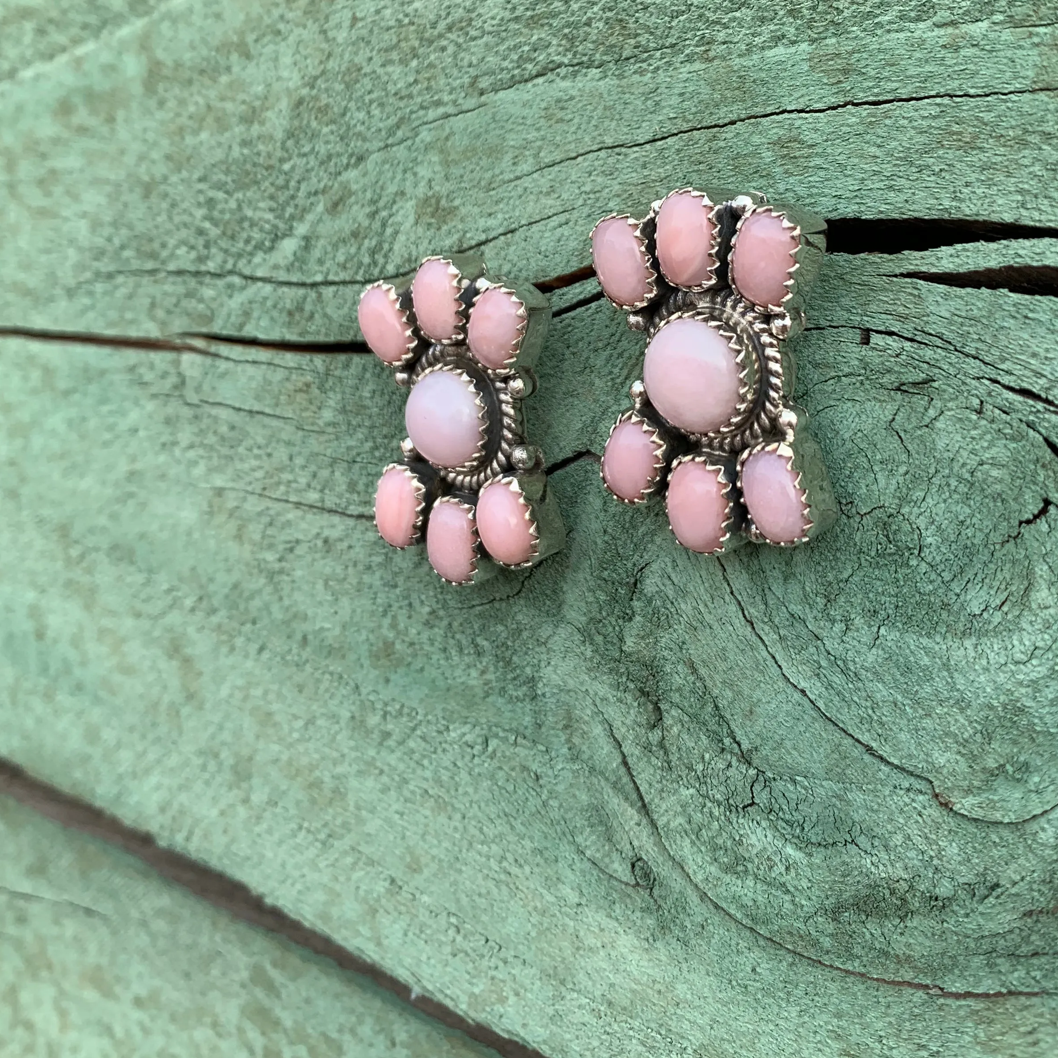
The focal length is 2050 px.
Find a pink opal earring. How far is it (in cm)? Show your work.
Position in the image: (715, 370)
Opposite edges: (693, 190), (722, 549)
Apparent span = √((722 - 693)² + (549 - 190)²) = 360 px
True span ≈ 2.7 cm
Depth = focal length · true span / apparent span = 2050 · 2.7 / 360 = 15.4 cm
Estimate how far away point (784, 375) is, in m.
0.153
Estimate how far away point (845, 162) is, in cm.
15.4
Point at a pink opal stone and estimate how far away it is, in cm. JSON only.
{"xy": [691, 375], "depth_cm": 15.3}
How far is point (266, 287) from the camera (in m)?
0.188
